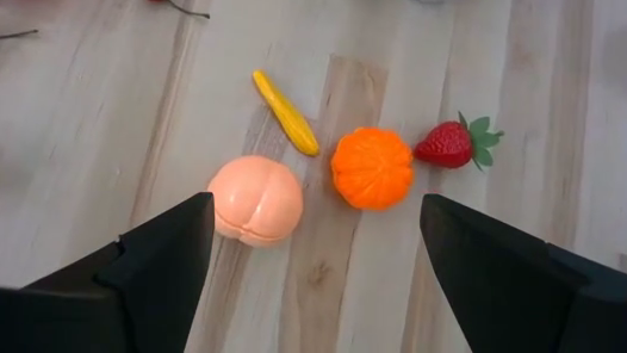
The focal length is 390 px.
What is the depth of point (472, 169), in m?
0.278
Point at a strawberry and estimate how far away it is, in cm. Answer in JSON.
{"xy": [457, 143], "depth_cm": 24.9}
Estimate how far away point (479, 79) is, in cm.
28.8
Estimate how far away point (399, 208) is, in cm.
26.5
